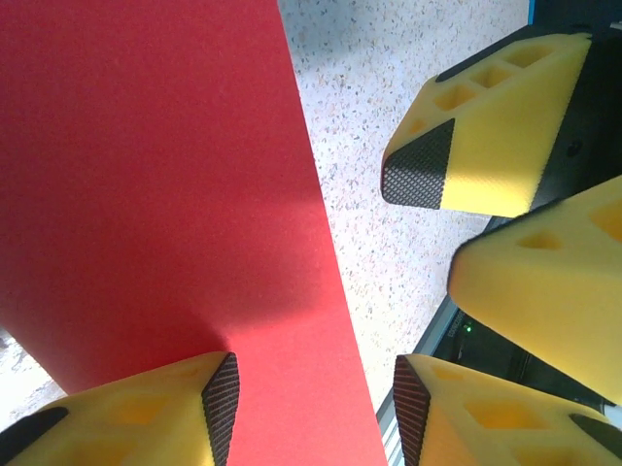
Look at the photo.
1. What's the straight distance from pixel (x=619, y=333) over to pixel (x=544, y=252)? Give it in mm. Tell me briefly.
My estimate is 17 millimetres.
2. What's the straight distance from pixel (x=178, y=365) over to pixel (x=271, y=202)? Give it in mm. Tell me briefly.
My estimate is 40 millimetres.
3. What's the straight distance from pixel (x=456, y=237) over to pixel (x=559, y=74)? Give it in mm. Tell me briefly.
My estimate is 296 millimetres.
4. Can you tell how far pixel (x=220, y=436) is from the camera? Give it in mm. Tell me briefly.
Its depth is about 81 millimetres.
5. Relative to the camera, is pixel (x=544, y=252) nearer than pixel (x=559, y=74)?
yes
